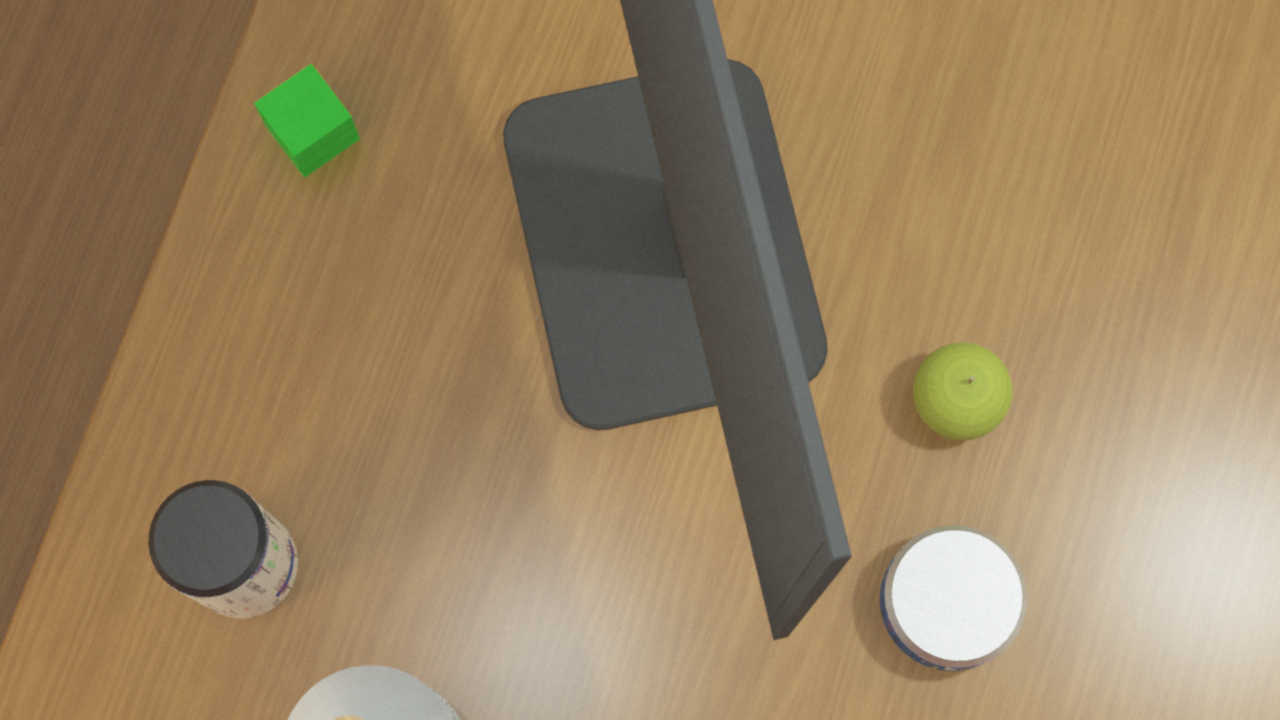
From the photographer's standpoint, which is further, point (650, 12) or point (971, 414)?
point (971, 414)

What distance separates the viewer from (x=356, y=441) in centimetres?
130.7

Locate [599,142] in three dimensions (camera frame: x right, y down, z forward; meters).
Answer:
(-0.026, -0.138, 1.340)

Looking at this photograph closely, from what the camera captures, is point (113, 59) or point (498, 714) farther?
point (113, 59)

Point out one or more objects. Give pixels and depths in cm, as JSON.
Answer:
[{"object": "cube", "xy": [307, 120], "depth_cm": 130.7}]

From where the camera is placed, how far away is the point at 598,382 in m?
1.306

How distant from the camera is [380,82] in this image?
1359 mm

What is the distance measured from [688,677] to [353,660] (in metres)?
0.203

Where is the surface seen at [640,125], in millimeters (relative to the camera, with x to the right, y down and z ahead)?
(0, -149, 1343)

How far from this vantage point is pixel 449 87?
135.8 centimetres

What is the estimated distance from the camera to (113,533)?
1293mm

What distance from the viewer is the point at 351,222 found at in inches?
52.67

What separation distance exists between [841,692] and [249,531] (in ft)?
1.212

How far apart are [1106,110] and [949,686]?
38.4 centimetres

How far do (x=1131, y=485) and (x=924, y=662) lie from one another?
0.174 metres

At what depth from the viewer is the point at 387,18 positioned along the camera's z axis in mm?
1368

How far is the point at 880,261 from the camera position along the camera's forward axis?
4.377 ft

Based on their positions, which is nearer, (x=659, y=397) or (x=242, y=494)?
(x=242, y=494)
